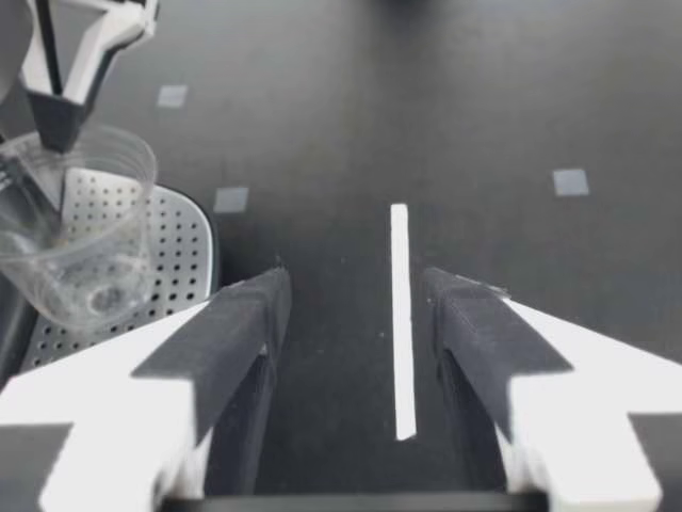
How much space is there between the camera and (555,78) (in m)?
0.450

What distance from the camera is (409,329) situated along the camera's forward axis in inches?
14.47

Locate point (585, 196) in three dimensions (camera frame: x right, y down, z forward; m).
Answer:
(0.132, -0.033, 0.401)

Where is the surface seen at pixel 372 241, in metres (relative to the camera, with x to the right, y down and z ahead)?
(0.006, -0.006, 0.397)

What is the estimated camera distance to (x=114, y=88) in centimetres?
47.7

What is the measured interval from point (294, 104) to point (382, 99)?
5.9cm

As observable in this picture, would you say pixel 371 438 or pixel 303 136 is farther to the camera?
pixel 303 136

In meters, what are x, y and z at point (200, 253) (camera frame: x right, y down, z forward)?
(-0.087, 0.001, 0.369)

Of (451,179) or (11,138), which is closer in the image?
(11,138)

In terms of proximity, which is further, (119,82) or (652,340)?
(119,82)

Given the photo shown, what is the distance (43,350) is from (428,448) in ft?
0.662

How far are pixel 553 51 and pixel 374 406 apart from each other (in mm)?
274

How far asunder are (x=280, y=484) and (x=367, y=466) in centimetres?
4.3

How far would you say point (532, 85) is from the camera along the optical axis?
448mm

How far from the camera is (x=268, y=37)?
489 millimetres

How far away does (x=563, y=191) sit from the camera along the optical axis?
405 mm

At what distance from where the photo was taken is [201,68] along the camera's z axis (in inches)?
18.85

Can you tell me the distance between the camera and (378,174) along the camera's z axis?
16.58 inches

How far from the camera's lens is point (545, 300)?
14.58 inches

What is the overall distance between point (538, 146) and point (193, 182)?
21.7 centimetres

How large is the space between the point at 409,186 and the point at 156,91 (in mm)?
194
